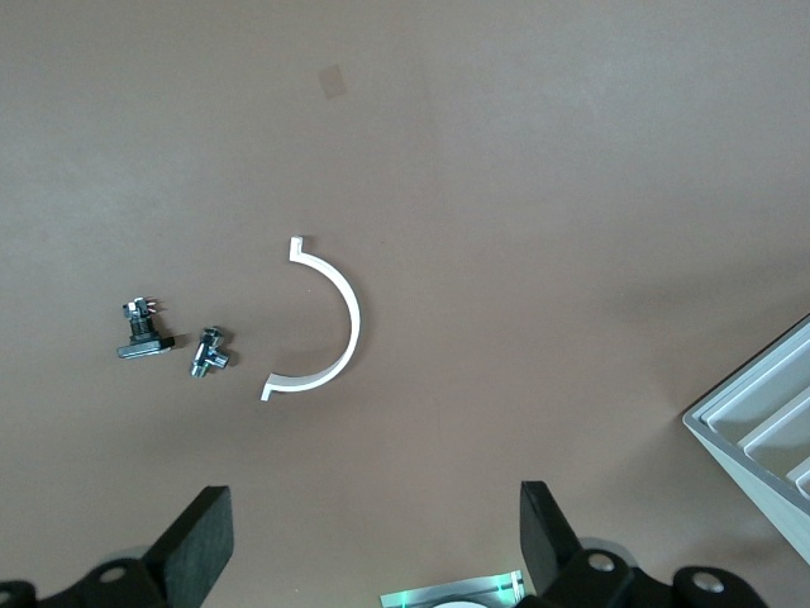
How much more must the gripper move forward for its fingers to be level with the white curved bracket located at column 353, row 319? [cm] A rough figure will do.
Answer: Only counting the approach direction, the white curved bracket located at column 353, row 319 is forward of the fingertip plane by 39 cm.
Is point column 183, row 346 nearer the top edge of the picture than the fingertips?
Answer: Yes.
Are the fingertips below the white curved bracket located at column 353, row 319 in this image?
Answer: Yes.
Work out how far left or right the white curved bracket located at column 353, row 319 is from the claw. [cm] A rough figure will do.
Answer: Taken left-right from the claw, the white curved bracket located at column 353, row 319 is located 5 cm to the left.
